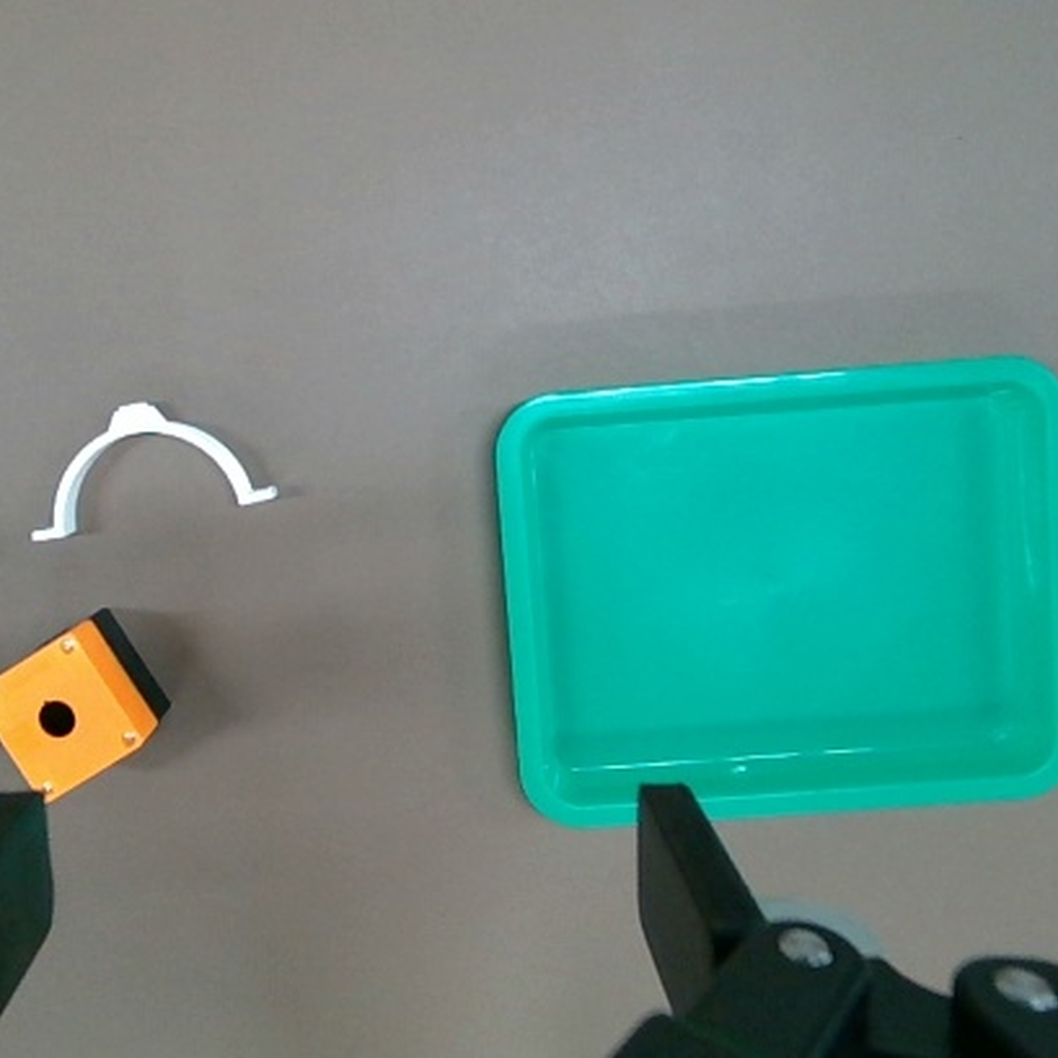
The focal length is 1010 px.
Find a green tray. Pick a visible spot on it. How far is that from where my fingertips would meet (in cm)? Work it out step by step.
Where the fingertips would meet: at (343, 805), depth: about 16.4 cm
Green tray: at (792, 591), depth: about 61.1 cm
Ahead = object depth - fingertip depth = 61.1 - 16.4 = 44.7 cm
Right of the fingertips: about 24.5 cm
Down from the fingertips: about 3.2 cm
Distance = sqrt(ahead^2 + right^2 + down^2) = sqrt(44.7^2 + 24.5^2 + 3.2^2) = 51.1 cm
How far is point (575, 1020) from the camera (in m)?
0.639
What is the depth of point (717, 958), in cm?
11.2
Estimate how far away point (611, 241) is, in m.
0.598
